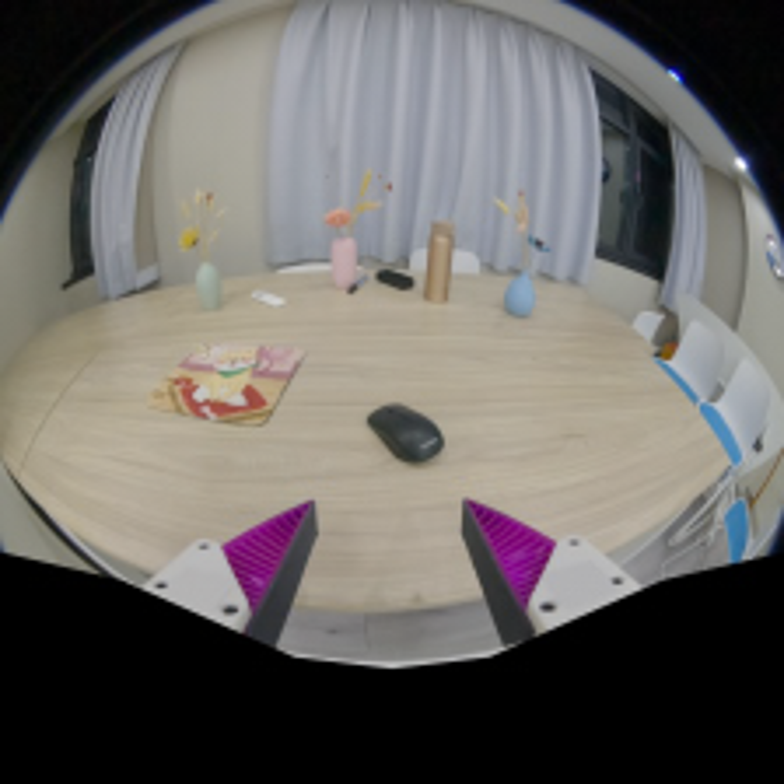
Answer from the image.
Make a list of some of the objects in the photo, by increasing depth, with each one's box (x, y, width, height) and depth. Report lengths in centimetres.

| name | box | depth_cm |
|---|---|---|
| black computer mouse | [368, 402, 76, 60] | 36.1 |
| colorful illustrated placemat | [150, 343, 154, 84] | 46.1 |
| light green vase | [196, 262, 24, 50] | 65.1 |
| brown cylindrical bottle | [424, 220, 31, 84] | 67.4 |
| dried flower | [326, 168, 56, 66] | 68.5 |
| blue vase | [504, 273, 32, 45] | 70.4 |
| pink vase | [332, 238, 25, 52] | 75.6 |
| white chair | [410, 248, 70, 25] | 136.8 |

